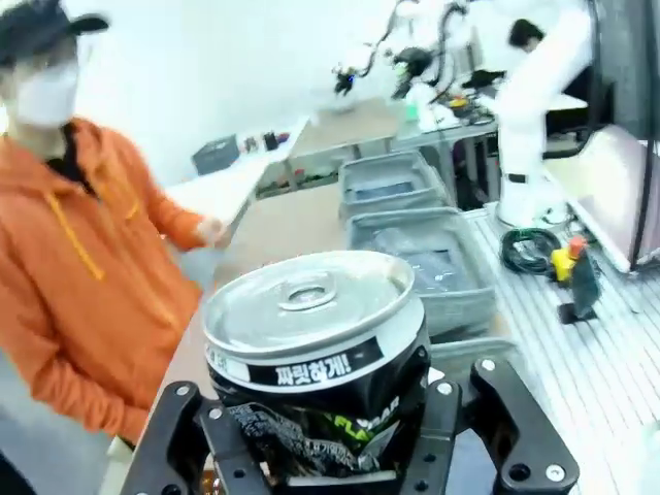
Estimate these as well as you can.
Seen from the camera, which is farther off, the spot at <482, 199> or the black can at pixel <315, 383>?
spot at <482, 199>

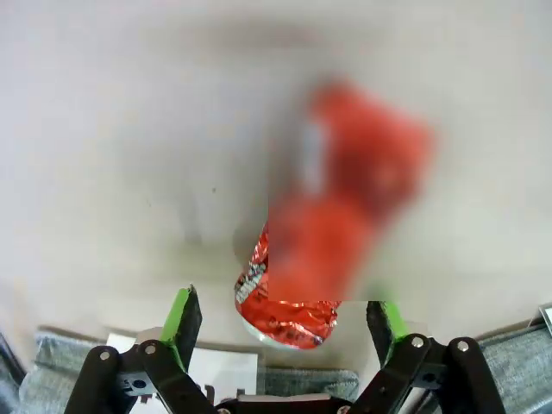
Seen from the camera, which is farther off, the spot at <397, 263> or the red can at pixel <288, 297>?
spot at <397, 263>

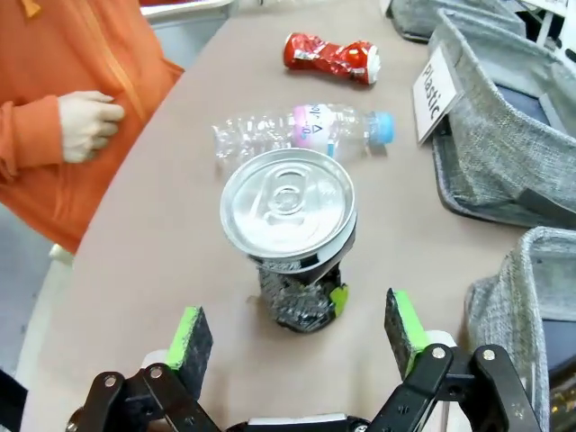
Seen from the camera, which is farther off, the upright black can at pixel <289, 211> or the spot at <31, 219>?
spot at <31, 219>

